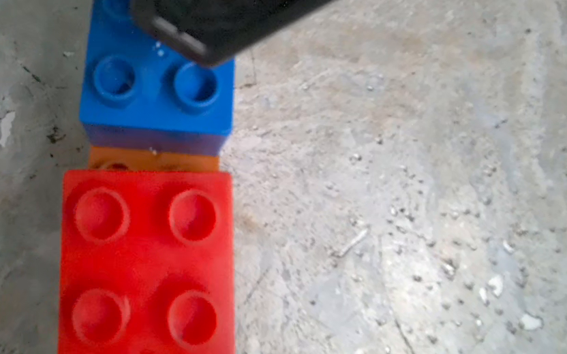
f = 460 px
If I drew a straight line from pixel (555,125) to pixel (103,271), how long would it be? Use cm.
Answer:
15.6 cm
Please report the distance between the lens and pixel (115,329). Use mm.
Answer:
77 mm
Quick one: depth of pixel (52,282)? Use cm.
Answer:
13.0 cm
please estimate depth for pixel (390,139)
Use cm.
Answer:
16.5 cm
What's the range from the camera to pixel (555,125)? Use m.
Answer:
0.180 m
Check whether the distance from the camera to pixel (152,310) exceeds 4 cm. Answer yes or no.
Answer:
Yes
